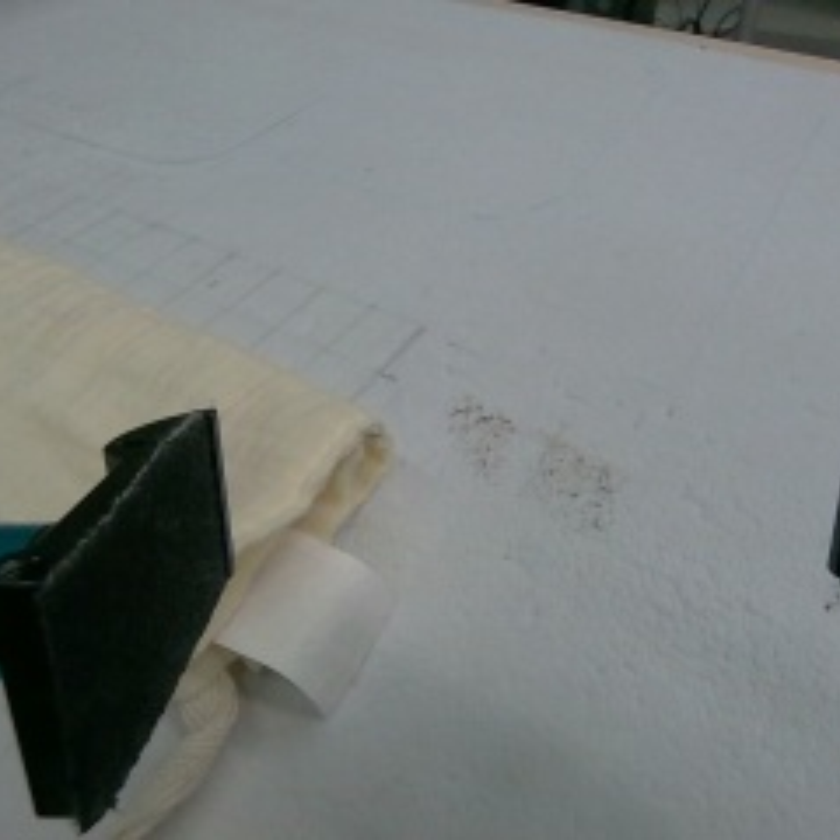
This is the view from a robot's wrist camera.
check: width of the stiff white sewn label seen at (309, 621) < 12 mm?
no

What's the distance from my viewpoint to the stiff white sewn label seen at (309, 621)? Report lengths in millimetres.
The stiff white sewn label seen at (309, 621) sits about 157 mm away.

